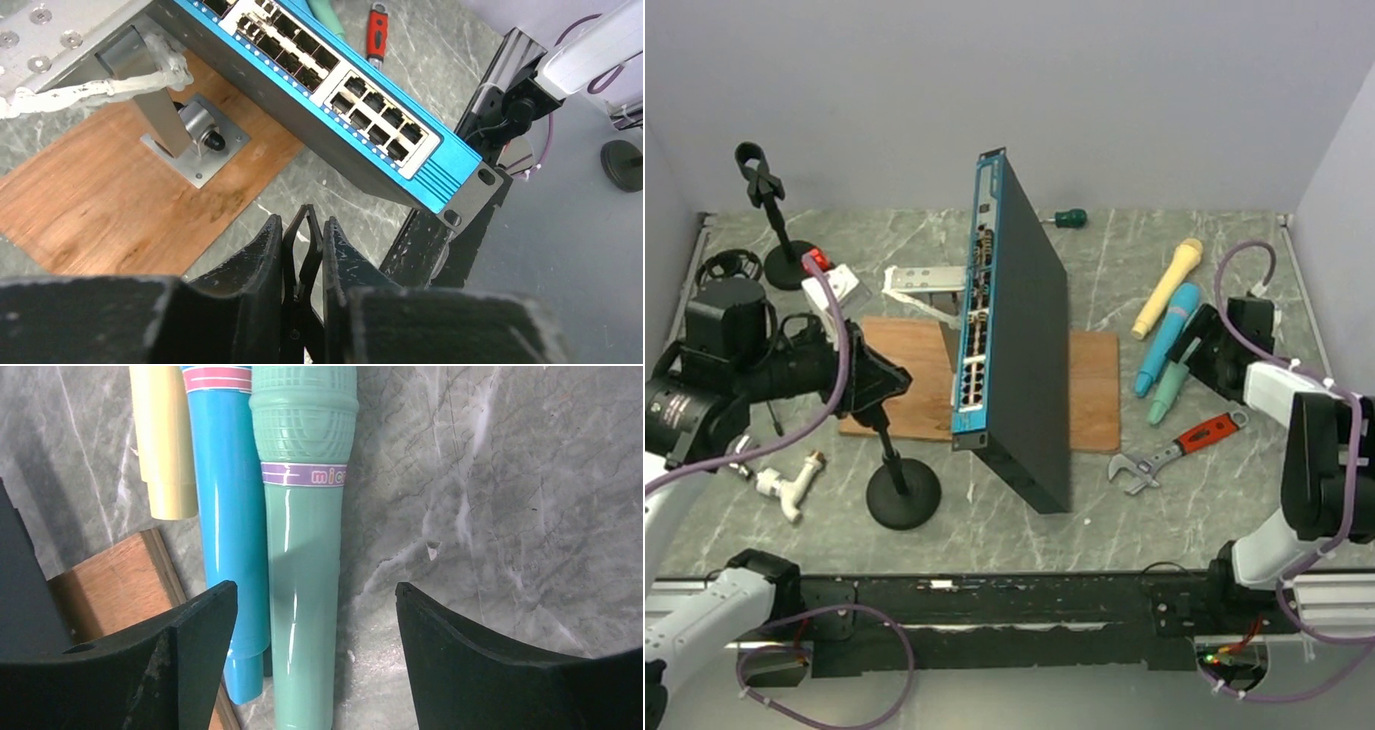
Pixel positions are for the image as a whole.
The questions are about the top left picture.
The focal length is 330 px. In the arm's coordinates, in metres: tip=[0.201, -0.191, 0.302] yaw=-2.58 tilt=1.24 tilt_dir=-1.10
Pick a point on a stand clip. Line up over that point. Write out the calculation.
Stand clip: at (297, 307)
Where the gripper would land: (256, 270)
Error right in the image ≈ -0.008 m (measured in the arm's xy plane; from this camera angle, the point appears right of the landing spot)
Error up in the image ≈ -0.035 m
Image right, in the arm's axes = (cos(yaw), sin(yaw)) = (cos(-2.58), sin(-2.58)) = (-0.846, -0.533)
Image up, in the arm's axes = (-sin(yaw), cos(yaw)) = (0.533, -0.846)
Move = error right × image right + error up × image up = -0.008 × (-0.846, -0.533) + (-0.035) × (0.533, -0.846) = (-0.012, 0.034) m
Target = tip + move = (0.201, -0.191) + (-0.012, 0.034) = (0.189, -0.157) m
Length of the move = √((-0.012)² + 0.034²) = 0.036 m
Lined up already (within 0.02 m)? 0.036 ≥ 0.02, so no
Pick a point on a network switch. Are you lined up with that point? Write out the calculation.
Network switch: at (341, 83)
Where the gripper would land: (256, 270)
Error right in the image ≈ 0.019 m
Error up in the image ≈ 0.083 m
Image right, in the arm's axes = (cos(yaw), sin(yaw)) = (cos(-2.58), sin(-2.58)) = (-0.846, -0.533)
Image up, in the arm's axes = (-sin(yaw), cos(yaw)) = (0.533, -0.846)
Move = error right × image right + error up × image up = 0.019 × (-0.846, -0.533) + 0.083 × (0.533, -0.846) = (0.028, -0.080) m
Target = tip + move = (0.201, -0.191) + (0.028, -0.080) = (0.229, -0.271) m
Length of the move = √(0.028² + (-0.080)²) = 0.085 m
Lined up (within 0.02 m)? 0.085 ≥ 0.02, so no
